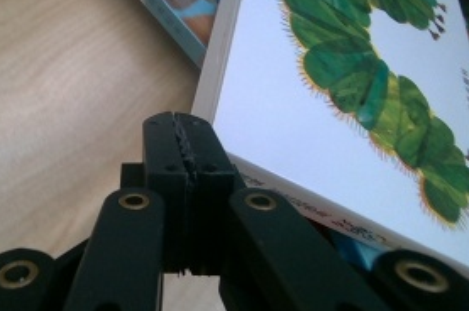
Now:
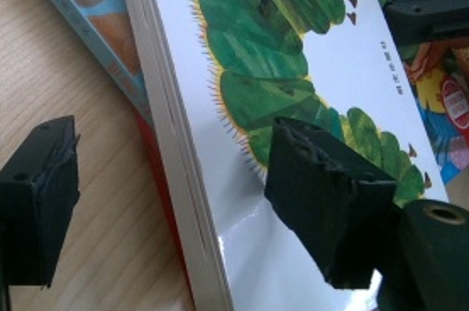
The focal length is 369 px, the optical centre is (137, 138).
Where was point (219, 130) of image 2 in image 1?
[308, 99]
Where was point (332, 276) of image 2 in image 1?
on the gripper
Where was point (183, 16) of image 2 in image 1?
[267, 7]
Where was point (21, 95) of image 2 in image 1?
[124, 86]
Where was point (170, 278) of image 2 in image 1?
hidden
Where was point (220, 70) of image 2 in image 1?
[303, 50]
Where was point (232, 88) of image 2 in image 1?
[315, 66]
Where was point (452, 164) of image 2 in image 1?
out of view
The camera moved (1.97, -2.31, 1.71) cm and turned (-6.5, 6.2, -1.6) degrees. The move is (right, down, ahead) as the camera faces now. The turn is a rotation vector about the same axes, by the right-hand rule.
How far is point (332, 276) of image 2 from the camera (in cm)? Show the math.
Match in image 1: it moves with the camera, so can't triangulate
Depth by eye ≈ 7.0 cm
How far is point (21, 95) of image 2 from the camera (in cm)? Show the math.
Match in image 1: (124, 86)
Lens distortion: small
Corrected for the turn = (124, 86) rotated by (6.5, -6.2, 1.6) degrees = (85, 41)
Shift in x = 85 - 21 = 64 px
Pixels from centre = 85 - 137 = -52 px
Depth = (focal length × move right - pixels from centre × move ahead) / shift = (369 × 1.97 - (-52) × 1.71) / 64 = (726.93 - (-88.92)) / 64 = 815.85 / 64 = 12.7 cm
